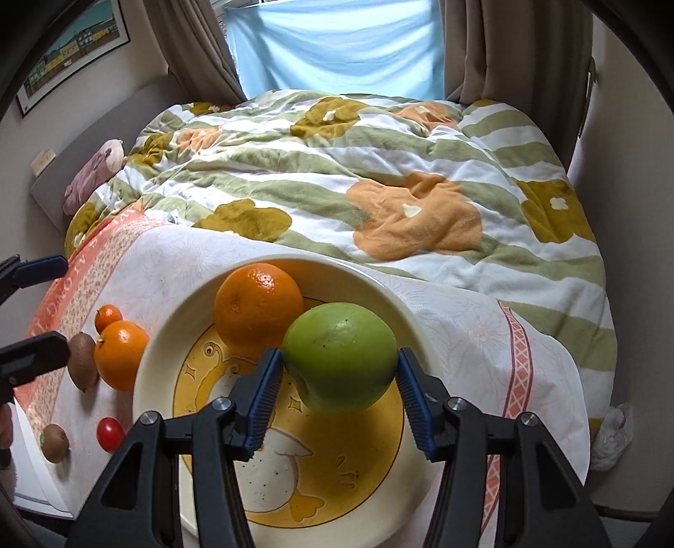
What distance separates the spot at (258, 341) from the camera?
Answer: Approximately 5.4 in.
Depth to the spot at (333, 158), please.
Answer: Approximately 23.7 in.
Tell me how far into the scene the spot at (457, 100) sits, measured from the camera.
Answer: Approximately 29.3 in.
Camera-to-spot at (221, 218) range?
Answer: Approximately 22.1 in.
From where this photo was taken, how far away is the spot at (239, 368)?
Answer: Approximately 6.4 in.
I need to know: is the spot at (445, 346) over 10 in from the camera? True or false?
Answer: False.
